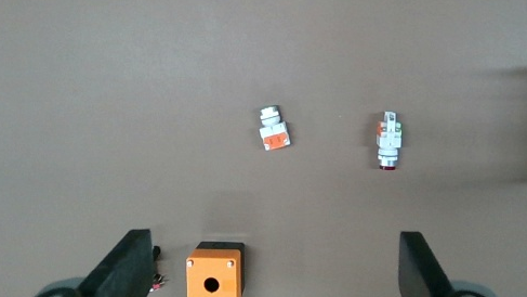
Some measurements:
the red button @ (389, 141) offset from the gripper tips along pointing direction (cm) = 42.6
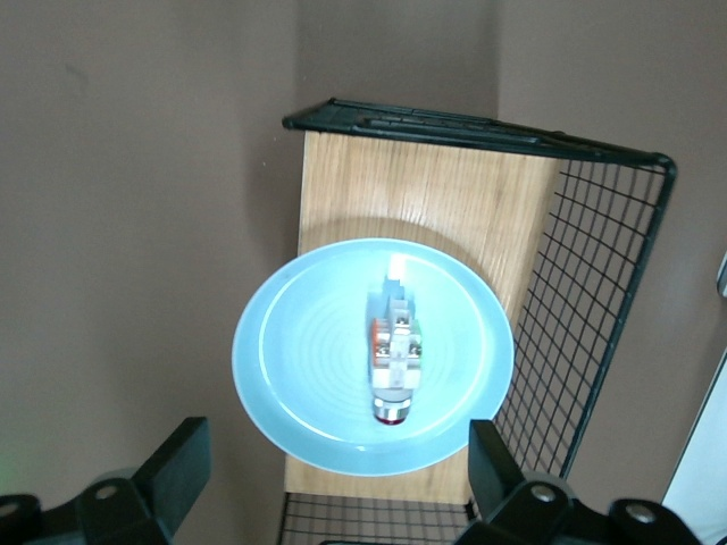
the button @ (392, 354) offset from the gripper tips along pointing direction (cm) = 10.2
